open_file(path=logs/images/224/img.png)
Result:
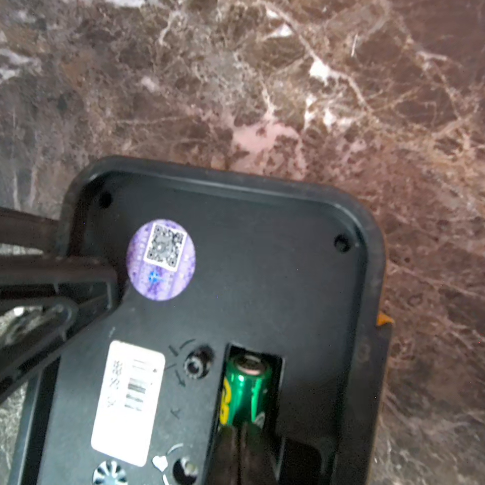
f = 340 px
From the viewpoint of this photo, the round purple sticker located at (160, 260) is 0.104 meters away.
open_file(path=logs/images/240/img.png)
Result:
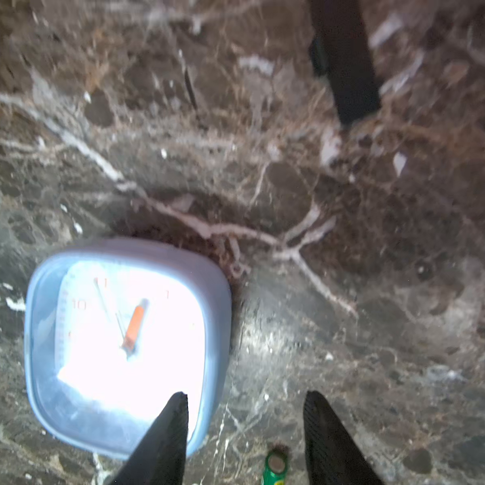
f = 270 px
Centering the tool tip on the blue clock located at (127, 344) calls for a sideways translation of 0.055 meters left.
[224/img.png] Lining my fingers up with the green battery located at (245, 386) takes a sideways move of 0.002 meters right.
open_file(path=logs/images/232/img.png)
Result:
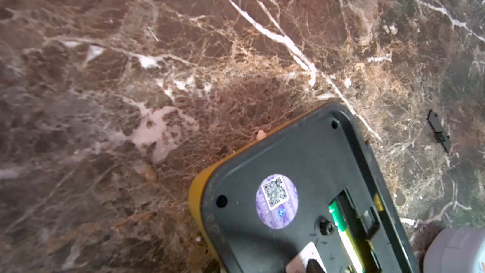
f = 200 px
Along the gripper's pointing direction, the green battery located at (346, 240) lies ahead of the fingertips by 0.020 meters.
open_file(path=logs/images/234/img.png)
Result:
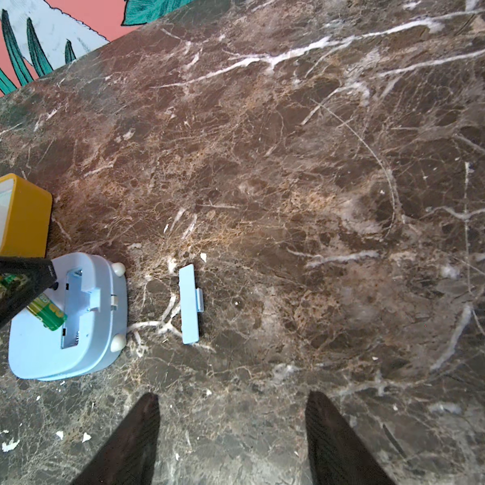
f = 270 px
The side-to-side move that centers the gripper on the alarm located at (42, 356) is 0.145 meters left.
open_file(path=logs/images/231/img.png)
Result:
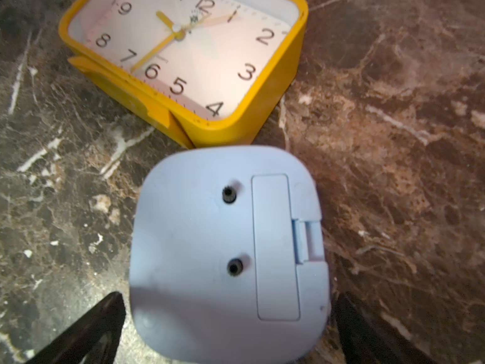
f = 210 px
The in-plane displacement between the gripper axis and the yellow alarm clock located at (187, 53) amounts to 0.028 meters left and 0.096 meters up.
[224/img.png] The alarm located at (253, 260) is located 0.047 meters from the end effector's fingertips.
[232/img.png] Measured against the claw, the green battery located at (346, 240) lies right.
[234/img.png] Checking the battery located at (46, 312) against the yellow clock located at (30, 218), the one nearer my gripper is the battery.
